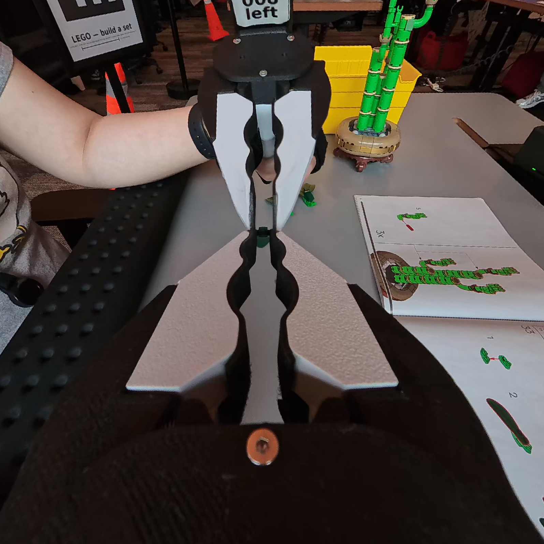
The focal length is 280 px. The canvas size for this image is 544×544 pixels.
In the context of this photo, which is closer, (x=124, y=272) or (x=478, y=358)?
(x=478, y=358)

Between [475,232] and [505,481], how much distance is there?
0.371 m

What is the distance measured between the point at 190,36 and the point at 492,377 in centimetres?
595.9

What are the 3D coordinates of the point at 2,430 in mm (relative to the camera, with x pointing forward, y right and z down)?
(189, -183, 106)

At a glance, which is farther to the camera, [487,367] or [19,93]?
[19,93]

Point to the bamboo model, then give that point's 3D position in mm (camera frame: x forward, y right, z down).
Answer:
(377, 105), at (390, 154, -246)

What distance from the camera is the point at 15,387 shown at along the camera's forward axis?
207 mm

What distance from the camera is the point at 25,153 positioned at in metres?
0.322

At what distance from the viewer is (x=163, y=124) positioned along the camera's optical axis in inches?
12.52

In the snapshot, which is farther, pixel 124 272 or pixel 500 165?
pixel 500 165

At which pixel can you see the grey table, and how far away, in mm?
(436,147), 486 mm

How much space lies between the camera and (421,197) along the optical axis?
39.1cm

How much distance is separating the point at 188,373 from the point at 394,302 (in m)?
0.248

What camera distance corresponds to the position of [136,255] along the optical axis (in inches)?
11.32

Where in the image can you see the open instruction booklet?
(464, 247)

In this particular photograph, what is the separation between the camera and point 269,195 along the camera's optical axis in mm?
393

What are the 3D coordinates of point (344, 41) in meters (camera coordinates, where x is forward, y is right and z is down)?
(3.830, 1.044, -3.389)

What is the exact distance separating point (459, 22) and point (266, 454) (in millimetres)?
4613

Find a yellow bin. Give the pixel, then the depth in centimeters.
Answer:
(347,80), 43.9 centimeters

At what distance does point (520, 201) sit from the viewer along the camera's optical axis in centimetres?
38.6

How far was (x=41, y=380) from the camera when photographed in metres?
0.209
